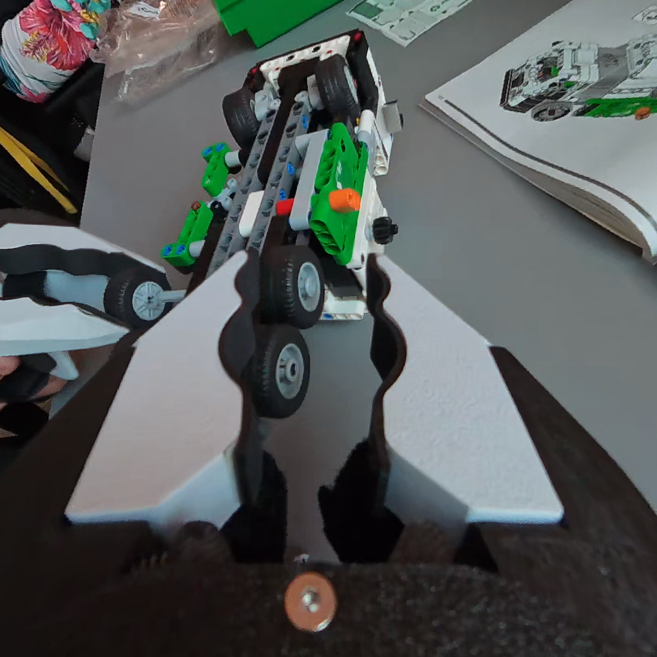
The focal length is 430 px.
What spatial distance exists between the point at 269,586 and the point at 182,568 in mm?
11

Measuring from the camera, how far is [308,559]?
7.54 inches

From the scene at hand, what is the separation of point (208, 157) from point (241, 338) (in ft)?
0.51

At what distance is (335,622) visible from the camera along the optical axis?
5.0cm

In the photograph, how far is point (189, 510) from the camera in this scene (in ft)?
0.22

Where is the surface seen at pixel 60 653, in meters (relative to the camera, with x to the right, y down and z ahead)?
(-0.028, 0.034, 0.047)

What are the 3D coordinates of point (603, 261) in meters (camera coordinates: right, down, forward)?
(0.129, -0.032, 0.205)

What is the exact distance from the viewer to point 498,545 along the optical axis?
61 mm

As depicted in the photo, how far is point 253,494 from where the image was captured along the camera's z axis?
0.257ft

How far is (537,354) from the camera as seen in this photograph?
197mm

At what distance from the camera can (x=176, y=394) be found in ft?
0.27

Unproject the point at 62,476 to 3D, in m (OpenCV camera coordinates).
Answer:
(-0.041, 0.023, 0.068)

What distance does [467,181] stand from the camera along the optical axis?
0.26 meters

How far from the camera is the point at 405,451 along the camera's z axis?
7.3 centimetres
